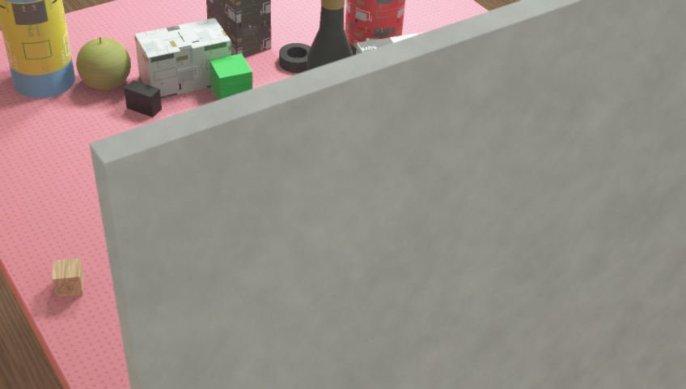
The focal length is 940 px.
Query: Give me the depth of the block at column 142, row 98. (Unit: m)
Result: 1.32
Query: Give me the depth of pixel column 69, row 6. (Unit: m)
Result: 2.81
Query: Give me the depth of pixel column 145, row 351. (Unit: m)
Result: 0.58
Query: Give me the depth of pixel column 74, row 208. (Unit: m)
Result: 1.18
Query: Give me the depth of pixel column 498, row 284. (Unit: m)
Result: 0.80
